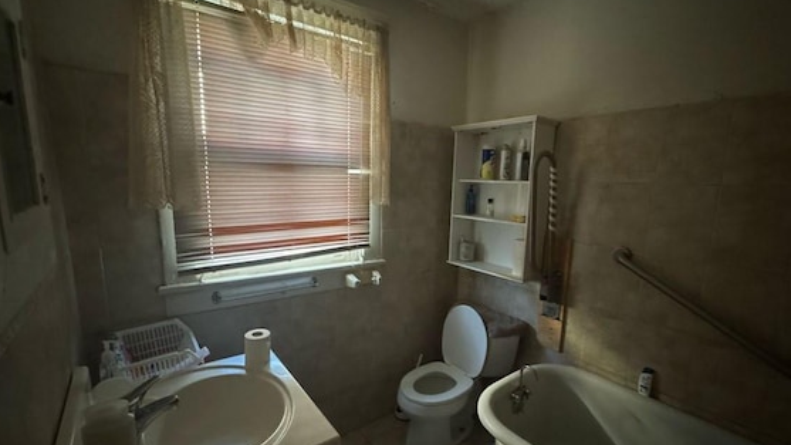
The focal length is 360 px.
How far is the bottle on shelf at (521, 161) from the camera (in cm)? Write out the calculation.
Opposite edges: (524, 138), (520, 180)
True size ≈ 24.0 cm
Apparent size = √((524 − 520)² + (180 − 138)²) = 42 px
Depth = focal length × true size ÷ apparent size = 360 × 24.0 ÷ 42 = 205.7 cm
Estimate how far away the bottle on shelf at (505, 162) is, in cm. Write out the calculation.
Opposite edges: (505, 144), (504, 180)
True size ≈ 21.1 cm
Apparent size = √((505 − 504)² + (180 − 144)²) = 36 px
Depth = focal length × true size ÷ apparent size = 360 × 21.1 ÷ 36 = 211.0 cm
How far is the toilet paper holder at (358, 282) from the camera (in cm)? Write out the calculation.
Opposite edges: (344, 281), (382, 277)
True size ≈ 21.9 cm
Apparent size = √((382 − 344)² + (281 − 277)²) = 38 px
Depth = focal length × true size ÷ apparent size = 360 × 21.9 ÷ 38 = 207.5 cm
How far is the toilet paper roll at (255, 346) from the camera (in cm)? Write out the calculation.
Opposite edges: (258, 328), (258, 370)
True size ≈ 16.3 cm
Apparent size = 370 − 328 = 42 px
Depth = focal length × true size ÷ apparent size = 360 × 16.3 ÷ 42 = 139.7 cm
